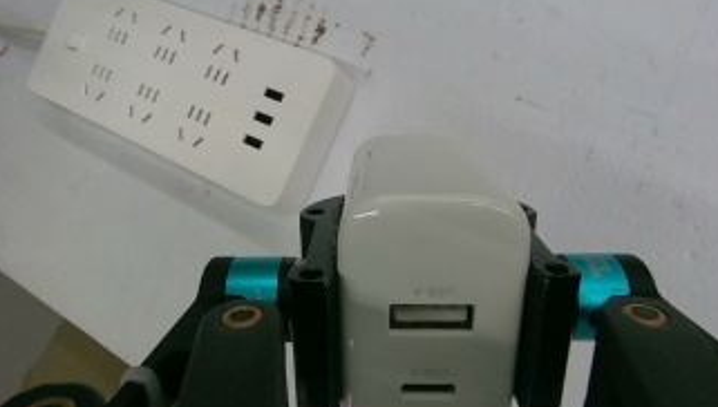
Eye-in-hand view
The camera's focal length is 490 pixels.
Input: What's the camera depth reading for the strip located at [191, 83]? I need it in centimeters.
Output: Around 28.4 centimeters.
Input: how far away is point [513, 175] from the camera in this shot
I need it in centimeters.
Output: Approximately 24.8 centimeters.
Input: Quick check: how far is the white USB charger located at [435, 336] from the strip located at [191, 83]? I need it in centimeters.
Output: Estimated: 24.8 centimeters.
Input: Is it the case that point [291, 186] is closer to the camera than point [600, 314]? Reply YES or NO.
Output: NO
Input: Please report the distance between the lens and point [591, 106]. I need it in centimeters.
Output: Close to 24.0 centimeters.
